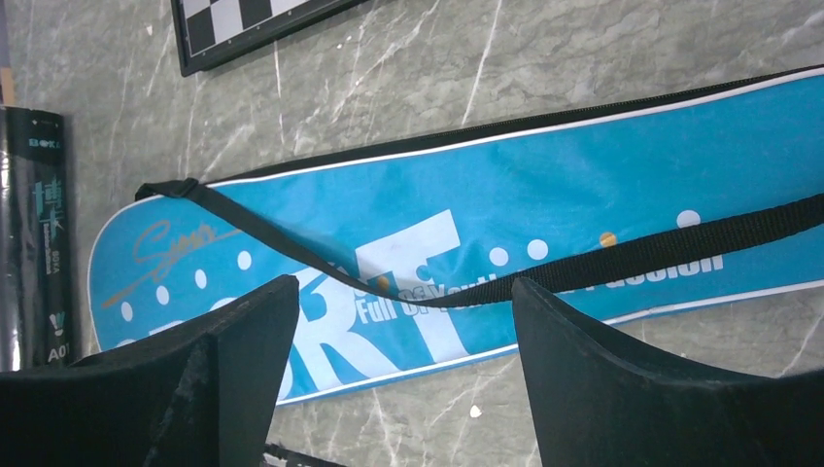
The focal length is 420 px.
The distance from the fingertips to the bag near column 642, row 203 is 5.9 inches.
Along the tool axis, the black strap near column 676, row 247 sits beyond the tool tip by 2.0 inches.
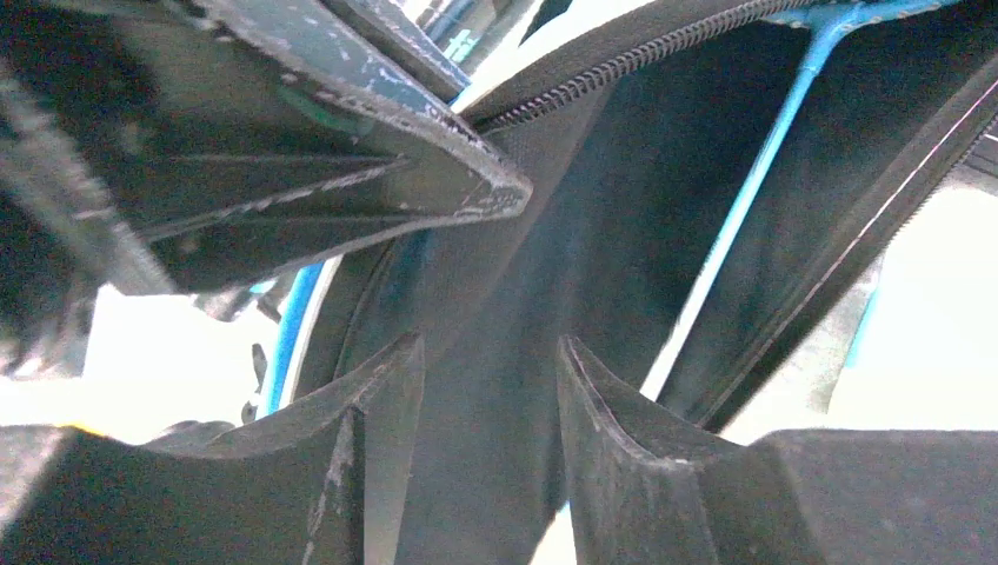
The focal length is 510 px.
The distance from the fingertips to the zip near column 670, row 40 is 3.6 inches.
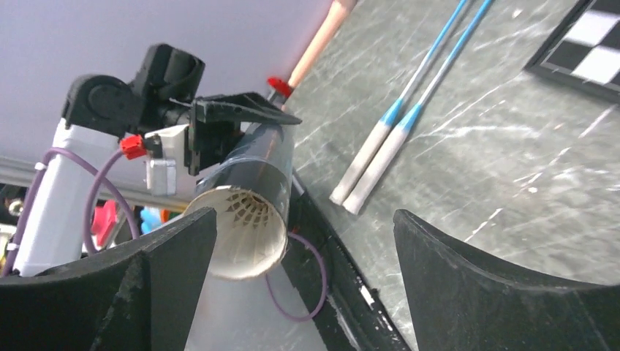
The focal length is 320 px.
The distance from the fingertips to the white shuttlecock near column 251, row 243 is 3.2 inches.
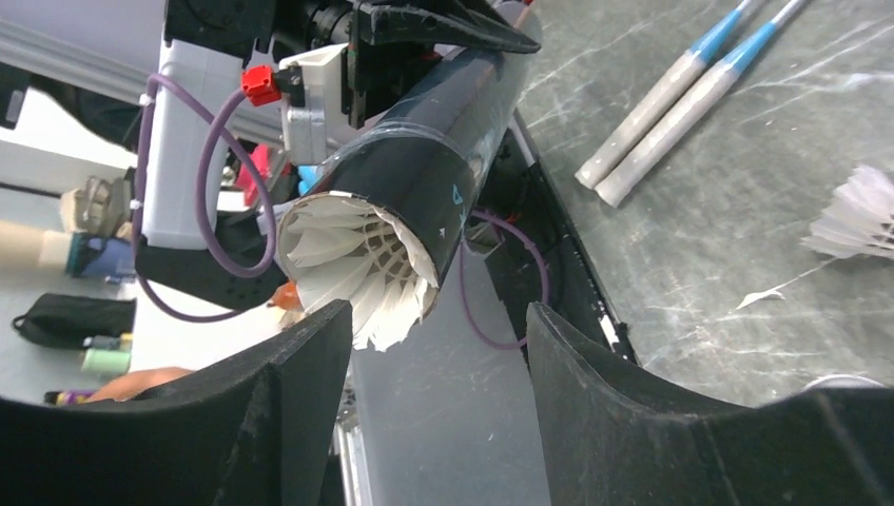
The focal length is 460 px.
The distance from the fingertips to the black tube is 2.3 inches.
